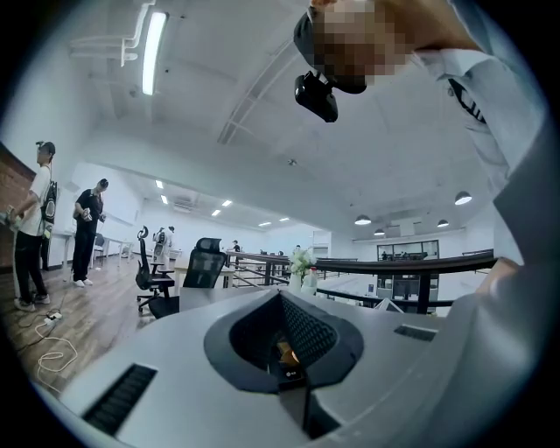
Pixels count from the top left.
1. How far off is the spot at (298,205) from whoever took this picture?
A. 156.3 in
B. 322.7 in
A.
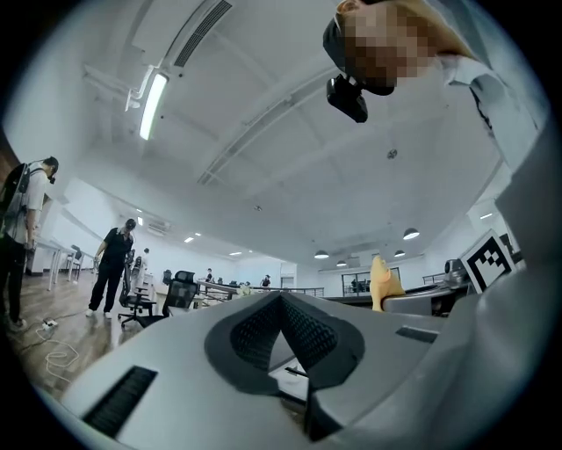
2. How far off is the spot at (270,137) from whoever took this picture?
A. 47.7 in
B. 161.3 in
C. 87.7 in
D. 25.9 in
C.
